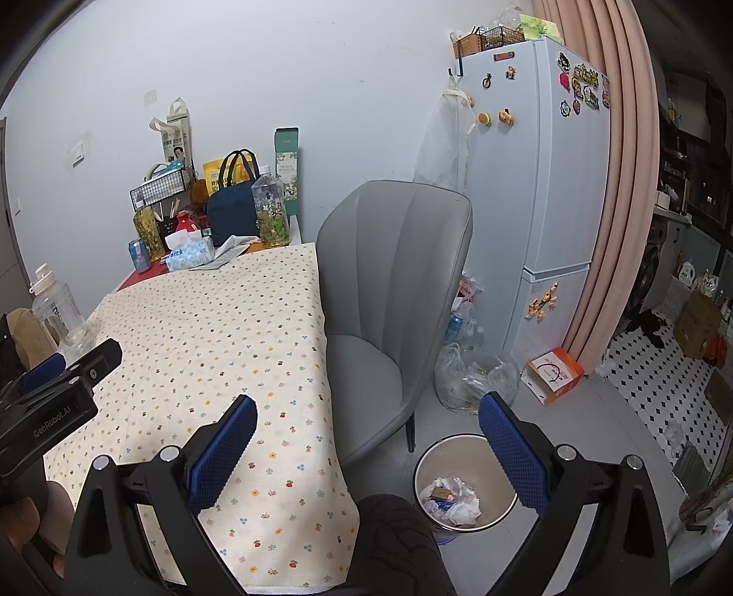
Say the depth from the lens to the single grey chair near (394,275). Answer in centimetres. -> 71.2 cm
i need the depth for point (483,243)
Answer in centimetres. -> 109.5 cm
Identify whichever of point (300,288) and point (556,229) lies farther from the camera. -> Point (556,229)
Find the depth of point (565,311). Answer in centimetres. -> 105.3 cm
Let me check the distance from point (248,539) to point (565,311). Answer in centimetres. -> 136.0 cm
